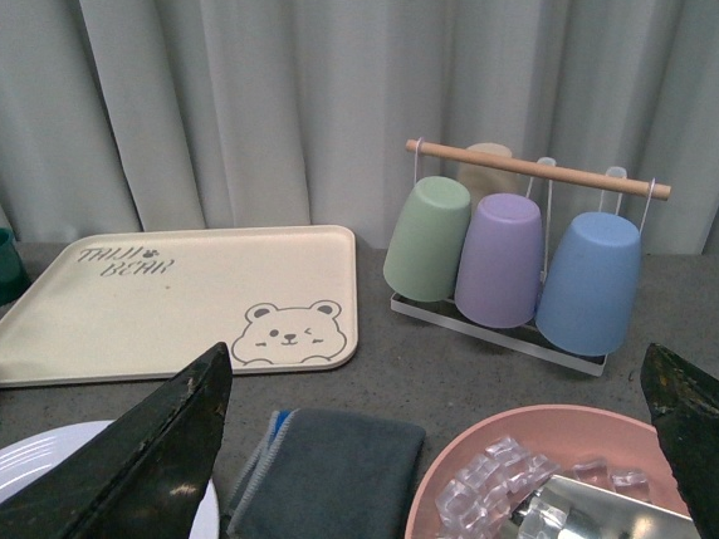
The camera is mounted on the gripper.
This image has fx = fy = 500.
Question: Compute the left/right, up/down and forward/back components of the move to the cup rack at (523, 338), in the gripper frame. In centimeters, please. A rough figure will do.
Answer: 13 centimeters to the right, then 26 centimeters down, then 31 centimeters forward.

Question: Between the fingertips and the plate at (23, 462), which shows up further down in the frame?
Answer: The plate at (23, 462).

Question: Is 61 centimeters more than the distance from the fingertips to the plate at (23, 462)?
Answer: Yes.

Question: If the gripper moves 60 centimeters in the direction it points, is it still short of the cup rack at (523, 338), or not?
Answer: No.

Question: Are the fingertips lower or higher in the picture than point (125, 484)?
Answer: Higher.

